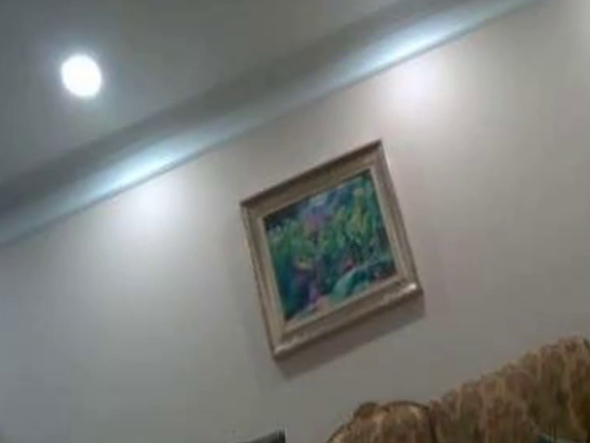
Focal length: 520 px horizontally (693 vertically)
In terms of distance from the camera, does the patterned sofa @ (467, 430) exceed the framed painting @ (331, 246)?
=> no
